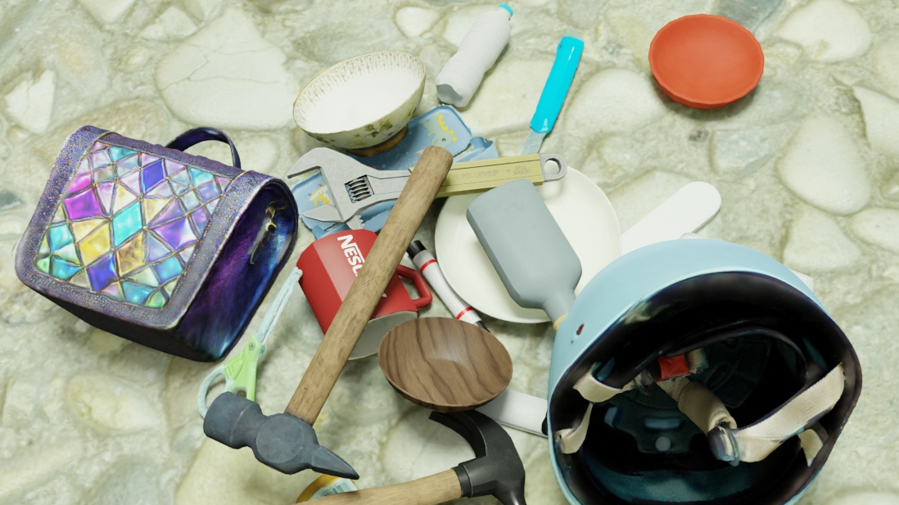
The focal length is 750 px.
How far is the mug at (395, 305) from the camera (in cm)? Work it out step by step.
Edge pixels: (316, 240), (394, 326)
Real size parallel to the image plane ~ 11.2 cm
Size in the image = sqrt((394 - 316)**2 + (326 - 240)**2) = 116 px
Depth = focal length * real size / size in the image = 750 * 11.2 / 116 = 72.4 cm
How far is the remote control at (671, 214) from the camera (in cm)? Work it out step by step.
Edge pixels: (622, 254), (712, 185)
Real size parallel to the image plane ~ 11.5 cm
Size in the image = sqrt((712 - 622)**2 + (254 - 185)**2) = 113 px
Depth = focal length * real size / size in the image = 750 * 11.5 / 113 = 76.3 cm
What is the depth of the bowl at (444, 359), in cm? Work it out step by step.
Edge pixels: (379, 364), (512, 364)
Real size parallel to the image plane ~ 11.8 cm
Size in the image = 512 - 379 = 133 px
Depth = focal length * real size / size in the image = 750 * 11.8 / 133 = 66.5 cm
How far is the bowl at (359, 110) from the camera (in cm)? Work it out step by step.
Edge pixels: (293, 103), (419, 103)
Real size parallel to the image plane ~ 13.3 cm
Size in the image = 419 - 293 = 126 px
Depth = focal length * real size / size in the image = 750 * 13.3 / 126 = 79.2 cm
